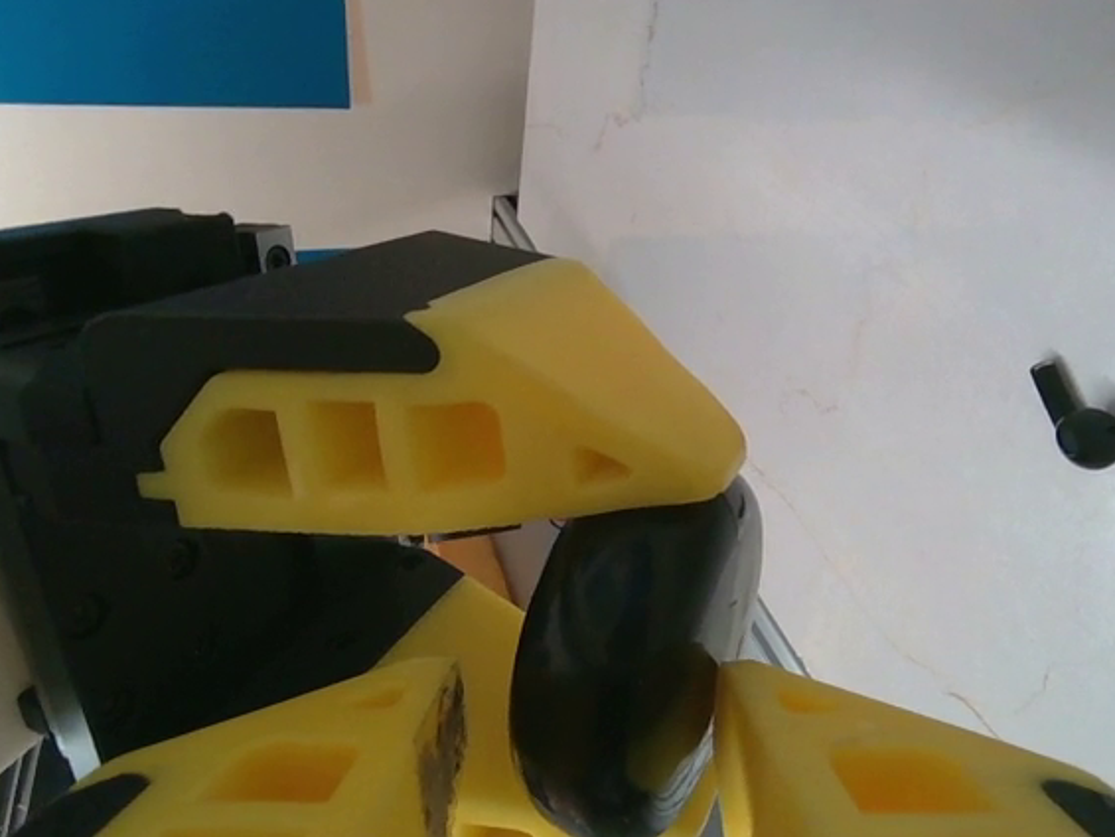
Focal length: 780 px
From the camera's view, to catch the black earbud located at x=1092, y=439 before it topples sideways into the dark blob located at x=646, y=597, put the support on its right or left side?
left

For which would a laser rangefinder at the camera measure a longer light flight time: the dark blob or the black earbud located at x=1092, y=439?
the black earbud

Plotting raw top-origin pixel (x, y) centers on a standard y-up chart, which point sits nearer the chart's top, the black earbud located at x=1092, y=439 or the dark blob?
the dark blob

If the black earbud located at x=1092, y=439 is tapped gently on its right side as the camera sees it, so it shifts a bit, are the dark blob and the black earbud located at x=1092, y=439 closer together or further apart afterwards?
closer together

